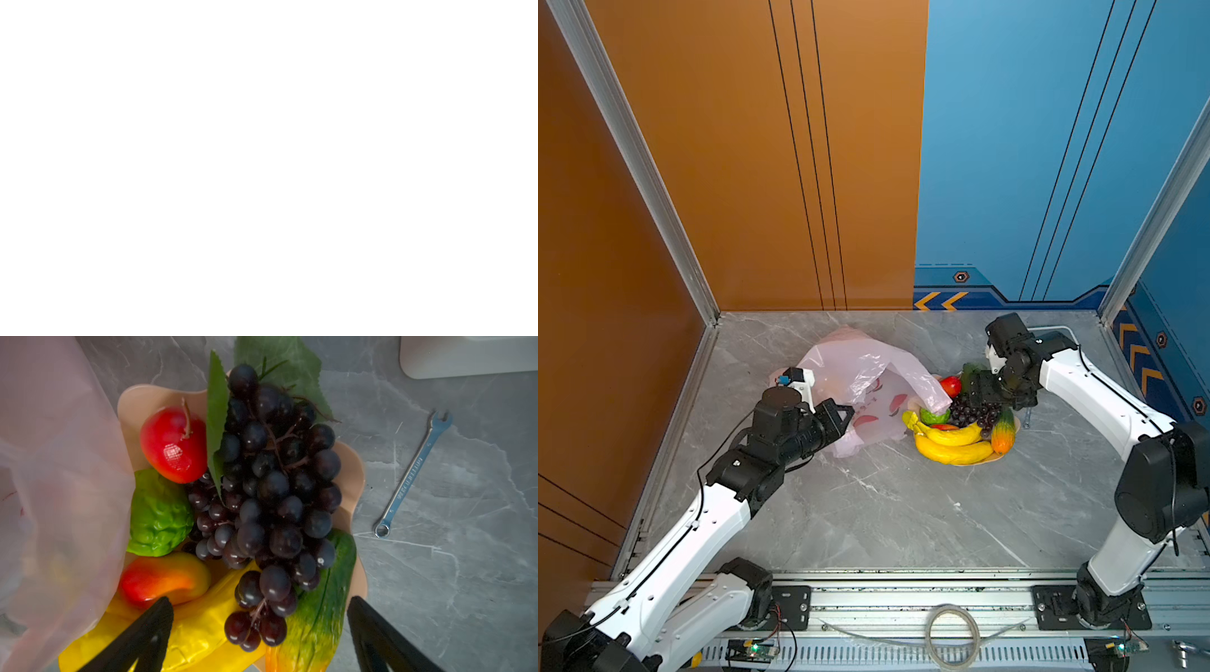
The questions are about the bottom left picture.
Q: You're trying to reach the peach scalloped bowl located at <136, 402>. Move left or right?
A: left
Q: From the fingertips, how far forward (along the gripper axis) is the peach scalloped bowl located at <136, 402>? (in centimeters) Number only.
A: 10.2
